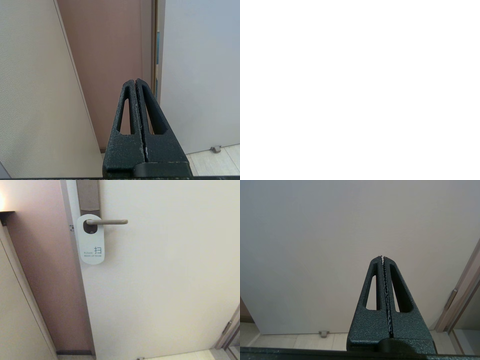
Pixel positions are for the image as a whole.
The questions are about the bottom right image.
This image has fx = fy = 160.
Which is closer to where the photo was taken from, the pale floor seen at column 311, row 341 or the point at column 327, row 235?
the point at column 327, row 235
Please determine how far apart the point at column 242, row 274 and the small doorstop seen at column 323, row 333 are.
44.6 cm
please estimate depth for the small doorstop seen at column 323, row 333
82.2 cm
